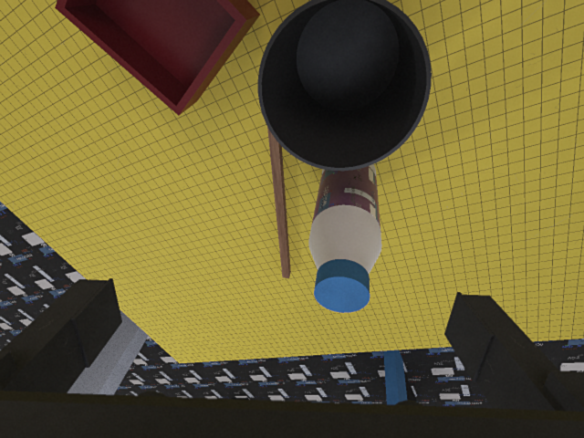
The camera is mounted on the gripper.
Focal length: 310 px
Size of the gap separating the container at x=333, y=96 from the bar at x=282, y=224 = 21 millimeters
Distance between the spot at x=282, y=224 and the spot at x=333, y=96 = 128 millimeters
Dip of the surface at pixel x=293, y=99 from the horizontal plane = 87°
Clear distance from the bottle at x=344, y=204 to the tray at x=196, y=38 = 108 millimeters
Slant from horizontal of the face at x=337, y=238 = 69°
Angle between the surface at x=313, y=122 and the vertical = 3°
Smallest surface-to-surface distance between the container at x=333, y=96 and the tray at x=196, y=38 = 27 millimeters
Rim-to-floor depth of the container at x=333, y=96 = 80 millimeters
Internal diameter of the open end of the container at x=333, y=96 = 76 millimeters
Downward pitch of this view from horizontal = 51°
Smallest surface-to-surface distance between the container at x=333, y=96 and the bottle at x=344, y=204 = 30 millimeters
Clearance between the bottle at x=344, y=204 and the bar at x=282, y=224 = 34 millimeters
